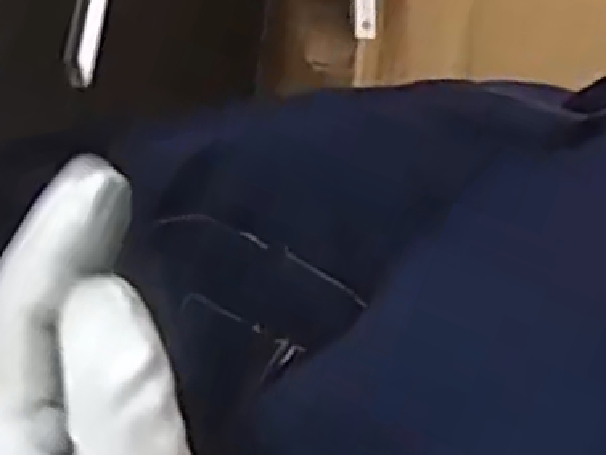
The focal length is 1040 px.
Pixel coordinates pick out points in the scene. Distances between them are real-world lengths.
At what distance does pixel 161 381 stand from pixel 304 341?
139 millimetres

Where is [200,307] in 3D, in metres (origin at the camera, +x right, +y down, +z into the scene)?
(-0.041, 0.032, 0.413)

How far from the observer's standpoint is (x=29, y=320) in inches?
8.90

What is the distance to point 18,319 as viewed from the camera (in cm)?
22.5

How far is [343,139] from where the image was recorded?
402mm

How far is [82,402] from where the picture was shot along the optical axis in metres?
0.224

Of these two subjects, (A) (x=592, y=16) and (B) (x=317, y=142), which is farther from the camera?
(A) (x=592, y=16)

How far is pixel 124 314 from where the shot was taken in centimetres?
22.4

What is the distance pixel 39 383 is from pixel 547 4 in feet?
1.464

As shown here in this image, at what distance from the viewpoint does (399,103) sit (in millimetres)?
424

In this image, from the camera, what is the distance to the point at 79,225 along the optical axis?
0.239m

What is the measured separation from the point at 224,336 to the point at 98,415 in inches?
6.93

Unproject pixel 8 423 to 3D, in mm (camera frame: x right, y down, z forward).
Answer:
(-64, 43, 221)

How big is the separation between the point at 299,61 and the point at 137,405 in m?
0.592

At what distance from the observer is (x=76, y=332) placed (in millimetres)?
224

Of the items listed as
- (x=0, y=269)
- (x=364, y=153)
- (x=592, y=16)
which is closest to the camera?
(x=0, y=269)

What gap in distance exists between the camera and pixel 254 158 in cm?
40.0

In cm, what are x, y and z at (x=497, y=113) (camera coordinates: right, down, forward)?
(7.4, -4.4, 40.8)

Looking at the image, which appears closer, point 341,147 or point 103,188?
point 103,188

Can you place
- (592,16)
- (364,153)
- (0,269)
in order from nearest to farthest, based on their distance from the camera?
1. (0,269)
2. (364,153)
3. (592,16)

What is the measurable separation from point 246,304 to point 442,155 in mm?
90

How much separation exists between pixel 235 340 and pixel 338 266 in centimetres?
5.4
